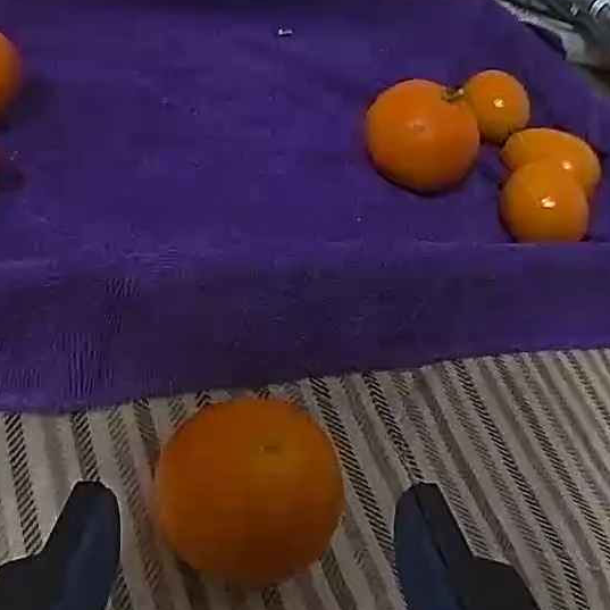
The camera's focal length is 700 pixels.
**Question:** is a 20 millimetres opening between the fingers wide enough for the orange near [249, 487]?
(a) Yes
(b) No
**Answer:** (b) No

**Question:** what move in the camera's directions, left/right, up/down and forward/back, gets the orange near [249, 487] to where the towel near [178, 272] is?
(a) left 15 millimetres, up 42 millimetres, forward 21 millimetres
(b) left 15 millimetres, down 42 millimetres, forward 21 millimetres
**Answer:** (a) left 15 millimetres, up 42 millimetres, forward 21 millimetres

